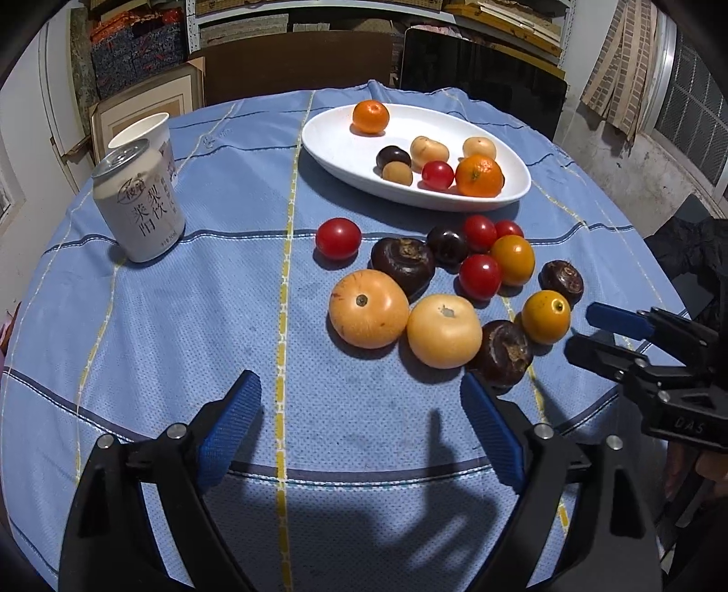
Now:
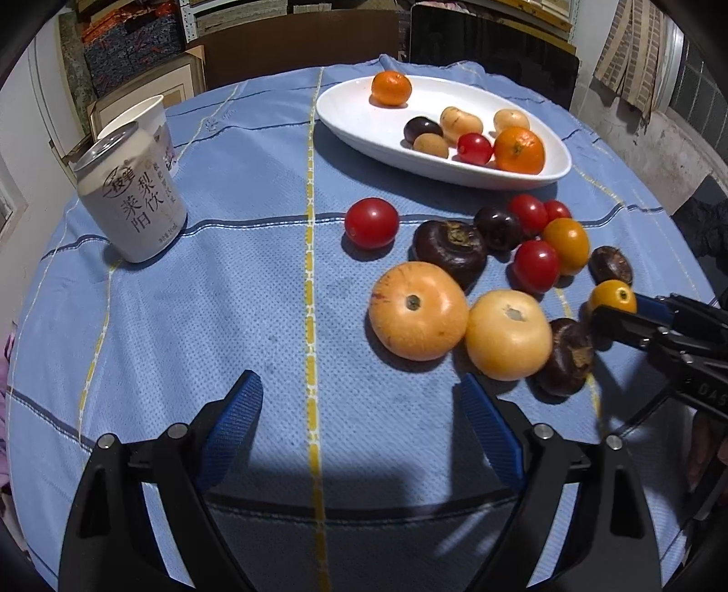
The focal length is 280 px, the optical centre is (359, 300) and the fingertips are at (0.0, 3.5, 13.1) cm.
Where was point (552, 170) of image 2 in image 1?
[508, 193]
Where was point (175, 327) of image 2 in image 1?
[172, 317]
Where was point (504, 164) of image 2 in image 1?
[463, 189]
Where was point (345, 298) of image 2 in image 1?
[312, 299]
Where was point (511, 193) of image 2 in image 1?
[469, 214]
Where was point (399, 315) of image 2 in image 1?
[350, 310]
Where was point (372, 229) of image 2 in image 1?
[338, 244]
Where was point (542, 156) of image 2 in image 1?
[499, 181]
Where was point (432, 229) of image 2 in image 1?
[386, 245]
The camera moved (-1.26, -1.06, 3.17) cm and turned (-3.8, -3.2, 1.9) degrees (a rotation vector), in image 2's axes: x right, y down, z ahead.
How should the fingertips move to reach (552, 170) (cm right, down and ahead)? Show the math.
Match in image 1: (508, 193)
Lens distortion: too large to triangulate
Depth ≈ 19.1 cm
Right of the camera ≈ 17.6 cm
Down from the camera ≈ -11.8 cm
Offset = (right, down, depth) - fingertips = (17.6, -11.8, 19.1) - (0.0, 3.5, 13.1) = (17.6, -15.3, 6.0) cm
Between the fingers? no
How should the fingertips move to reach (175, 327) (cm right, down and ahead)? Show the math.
Match in image 1: (172, 317)
Lens distortion: large, but it mostly cancels out here
Corrected for the turn = (172, 317) rotated by (3.8, 3.2, -1.9) degrees = (195, 304)
Disparity in y = 304 - 327 = -23 px
Pixels from centre = 304 - 300 = 4 px
Depth = (focal length × move down - pixels from centre × move ahead) / disparity = (280 × (-1.06) - 4 × 3.17) / (-23) = (-296.8 - 12.68) / (-23) = -309.48 / (-23) = 13.5 cm
Right of the camera ≈ -10.5 cm
Down from the camera ≈ 1.5 cm
Offset = (right, down, depth) - fingertips = (-10.5, 1.5, 13.5) - (0.0, 3.5, 13.1) = (-10.5, -2.0, 0.4) cm
Between the fingers? no
